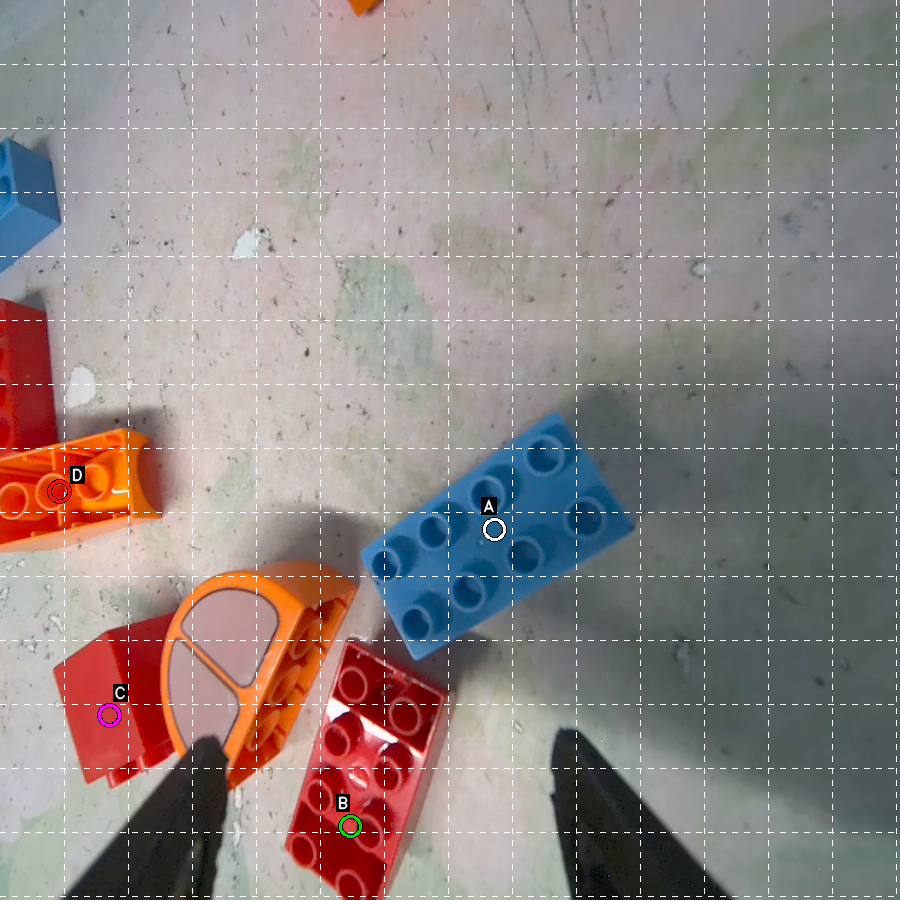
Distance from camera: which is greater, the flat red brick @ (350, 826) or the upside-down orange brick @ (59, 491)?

The upside-down orange brick

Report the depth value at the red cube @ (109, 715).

Roughly 16.6 centimeters

